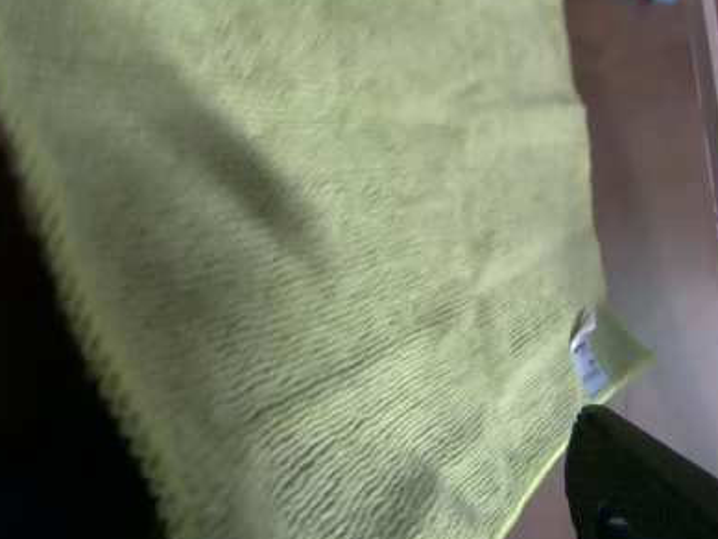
Keeping the lime-green cloth at (285, 115) where it is, which way must the small white tag at (593, 377) be moved to reach it, right or left?
[a] left
[b] right
Answer: [a] left
To be at the lime-green cloth at (285, 115), must the small white tag at (593, 377) go farther from the camera or closer to it?
[a] farther
[b] closer
Answer: [b] closer
what vertical direction in the picture gets the gripper away from the lime-green cloth at (285, 115), down or up?
[a] up
[b] down
Answer: [b] down
Toward the lime-green cloth at (285, 115) in the image: is the small white tag at (593, 377) moved up or down?
[a] down
[b] up
Answer: [b] up
